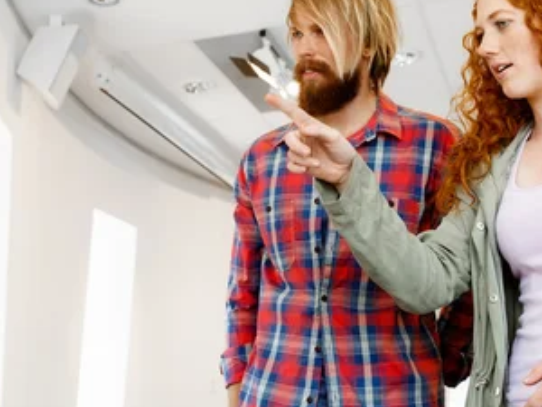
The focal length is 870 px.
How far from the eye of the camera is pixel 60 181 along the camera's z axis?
480 centimetres

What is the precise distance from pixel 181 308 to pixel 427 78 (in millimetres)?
2734

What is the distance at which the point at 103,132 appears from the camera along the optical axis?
5627 mm

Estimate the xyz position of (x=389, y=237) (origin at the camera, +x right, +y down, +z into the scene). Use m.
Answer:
(0.16, 0.05, 1.21)

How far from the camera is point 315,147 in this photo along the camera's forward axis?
1173 millimetres

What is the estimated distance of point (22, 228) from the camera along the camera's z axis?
408 cm

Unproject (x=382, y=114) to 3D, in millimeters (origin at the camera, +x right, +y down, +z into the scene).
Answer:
(195, -156, 1556)

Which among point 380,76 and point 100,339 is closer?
point 380,76

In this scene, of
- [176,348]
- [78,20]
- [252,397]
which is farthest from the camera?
[176,348]

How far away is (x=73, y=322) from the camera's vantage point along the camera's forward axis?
4.94 m

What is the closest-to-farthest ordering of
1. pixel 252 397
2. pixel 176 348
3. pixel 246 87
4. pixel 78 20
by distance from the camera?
1. pixel 252 397
2. pixel 78 20
3. pixel 246 87
4. pixel 176 348

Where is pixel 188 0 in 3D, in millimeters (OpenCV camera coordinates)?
(-376, -924, 3970)

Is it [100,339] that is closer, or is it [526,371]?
[526,371]

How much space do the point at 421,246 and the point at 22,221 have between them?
3143 mm

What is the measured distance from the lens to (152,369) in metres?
6.26

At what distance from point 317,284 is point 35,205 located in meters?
3.11

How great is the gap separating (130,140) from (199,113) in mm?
582

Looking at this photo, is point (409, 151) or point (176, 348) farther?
point (176, 348)

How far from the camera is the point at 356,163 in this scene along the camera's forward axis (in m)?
1.19

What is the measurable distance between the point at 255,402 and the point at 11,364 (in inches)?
109

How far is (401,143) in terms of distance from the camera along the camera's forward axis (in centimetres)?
153

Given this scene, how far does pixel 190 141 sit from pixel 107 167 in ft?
2.03

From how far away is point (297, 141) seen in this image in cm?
117
